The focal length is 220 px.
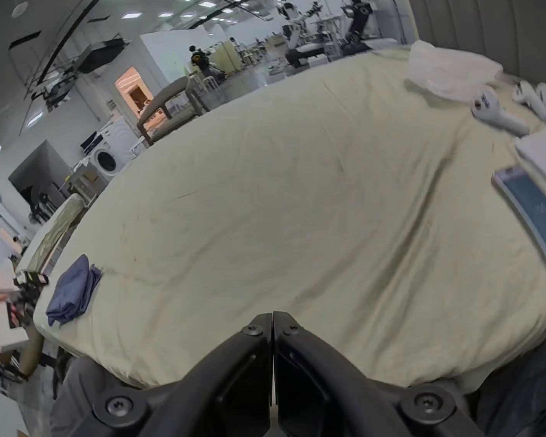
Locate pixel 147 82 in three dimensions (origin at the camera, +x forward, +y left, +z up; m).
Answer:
(5.763, 4.280, 4.628)

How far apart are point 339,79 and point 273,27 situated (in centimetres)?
723.2

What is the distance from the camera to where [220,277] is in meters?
0.28

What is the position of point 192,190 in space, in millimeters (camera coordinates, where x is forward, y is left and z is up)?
(472, 181, 63)

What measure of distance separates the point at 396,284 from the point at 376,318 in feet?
0.13

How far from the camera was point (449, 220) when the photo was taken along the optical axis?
19.3 cm

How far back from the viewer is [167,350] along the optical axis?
22.5 cm

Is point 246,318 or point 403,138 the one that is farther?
point 403,138

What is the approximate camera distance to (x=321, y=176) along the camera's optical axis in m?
0.33

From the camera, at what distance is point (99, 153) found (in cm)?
242.3

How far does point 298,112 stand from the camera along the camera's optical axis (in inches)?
20.99

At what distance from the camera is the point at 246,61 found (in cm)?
605.6

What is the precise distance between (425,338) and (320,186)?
238mm

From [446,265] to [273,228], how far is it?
214mm

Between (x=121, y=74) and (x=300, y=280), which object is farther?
(x=121, y=74)

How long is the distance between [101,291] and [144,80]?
825.9 centimetres

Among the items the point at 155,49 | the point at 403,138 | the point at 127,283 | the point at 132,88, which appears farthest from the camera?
the point at 132,88

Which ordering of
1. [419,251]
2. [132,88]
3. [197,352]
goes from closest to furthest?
[419,251], [197,352], [132,88]

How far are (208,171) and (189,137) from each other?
0.45 metres

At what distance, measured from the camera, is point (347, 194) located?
0.28m

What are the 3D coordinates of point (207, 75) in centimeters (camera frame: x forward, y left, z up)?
(590.9, 210.8, 462.0)

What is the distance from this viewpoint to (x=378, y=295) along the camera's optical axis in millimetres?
183
